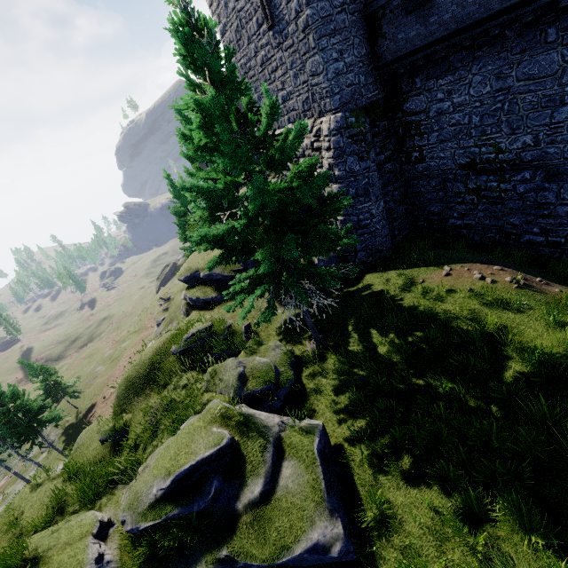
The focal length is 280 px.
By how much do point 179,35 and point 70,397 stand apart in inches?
1856

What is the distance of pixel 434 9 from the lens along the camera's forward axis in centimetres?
1159

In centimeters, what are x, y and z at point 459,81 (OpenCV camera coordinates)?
(784, -907, 1270)

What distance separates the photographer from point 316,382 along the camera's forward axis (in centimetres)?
1143

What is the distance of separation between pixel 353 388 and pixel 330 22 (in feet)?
52.0

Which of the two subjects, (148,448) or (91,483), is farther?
(148,448)

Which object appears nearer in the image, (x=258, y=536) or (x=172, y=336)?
(x=258, y=536)

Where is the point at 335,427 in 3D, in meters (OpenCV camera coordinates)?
(1.76, 4.85, 9.61)

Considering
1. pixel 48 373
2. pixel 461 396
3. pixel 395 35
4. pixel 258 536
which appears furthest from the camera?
pixel 48 373

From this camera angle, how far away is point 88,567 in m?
7.16

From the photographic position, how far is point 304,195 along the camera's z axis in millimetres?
8141

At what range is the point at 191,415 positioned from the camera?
35.8 feet

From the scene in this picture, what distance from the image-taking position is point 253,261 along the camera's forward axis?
60.5ft

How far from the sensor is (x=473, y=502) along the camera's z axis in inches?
244

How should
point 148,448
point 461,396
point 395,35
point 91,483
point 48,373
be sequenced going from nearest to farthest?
1. point 461,396
2. point 91,483
3. point 148,448
4. point 395,35
5. point 48,373

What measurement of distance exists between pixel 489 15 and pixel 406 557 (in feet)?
56.6

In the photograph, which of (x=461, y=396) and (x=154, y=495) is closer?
(x=154, y=495)

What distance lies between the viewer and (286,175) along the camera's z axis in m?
19.6

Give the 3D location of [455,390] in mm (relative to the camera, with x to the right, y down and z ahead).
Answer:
(5145, 3177, 8508)

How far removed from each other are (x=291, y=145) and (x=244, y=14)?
14.2 metres

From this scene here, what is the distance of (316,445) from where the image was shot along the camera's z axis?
8.21m

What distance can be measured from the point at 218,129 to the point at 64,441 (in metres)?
45.2

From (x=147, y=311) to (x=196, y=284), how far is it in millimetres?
46071
